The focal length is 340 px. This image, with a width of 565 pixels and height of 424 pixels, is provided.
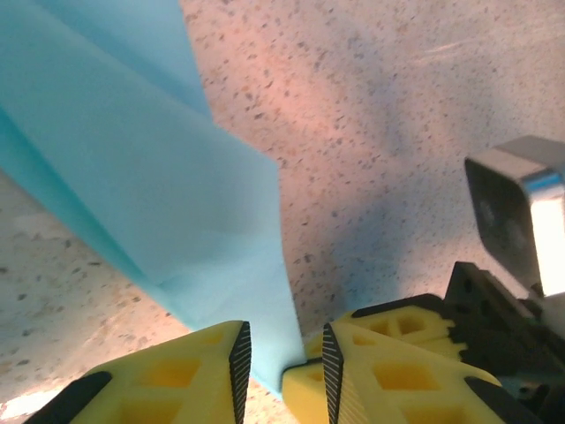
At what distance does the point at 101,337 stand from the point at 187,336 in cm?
4.5

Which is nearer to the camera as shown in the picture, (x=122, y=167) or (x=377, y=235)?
(x=122, y=167)

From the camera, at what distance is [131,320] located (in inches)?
4.34

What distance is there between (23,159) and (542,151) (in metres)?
0.15

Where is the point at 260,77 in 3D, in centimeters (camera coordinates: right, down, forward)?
(-0.8, -5.2, 13.4)

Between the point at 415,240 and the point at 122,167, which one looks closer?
the point at 122,167

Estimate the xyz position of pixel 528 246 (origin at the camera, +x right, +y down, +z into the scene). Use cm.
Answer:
(7.5, 1.1, 10.3)

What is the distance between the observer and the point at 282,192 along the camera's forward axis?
0.480ft

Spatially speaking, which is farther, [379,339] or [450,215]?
[450,215]

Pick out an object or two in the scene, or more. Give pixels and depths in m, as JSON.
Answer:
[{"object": "paper", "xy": [177, 194], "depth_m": 0.114}, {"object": "grey square-cornered housing", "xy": [516, 212], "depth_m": 0.102}]

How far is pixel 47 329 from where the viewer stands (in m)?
0.10

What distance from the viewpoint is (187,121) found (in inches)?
4.53

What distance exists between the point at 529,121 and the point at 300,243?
0.33 metres

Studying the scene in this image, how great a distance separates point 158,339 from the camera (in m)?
0.12

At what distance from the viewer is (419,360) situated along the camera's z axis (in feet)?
0.22

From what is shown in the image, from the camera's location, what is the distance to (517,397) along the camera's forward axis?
0.336 feet

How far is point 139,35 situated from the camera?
104 millimetres

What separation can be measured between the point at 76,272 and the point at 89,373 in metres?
0.04
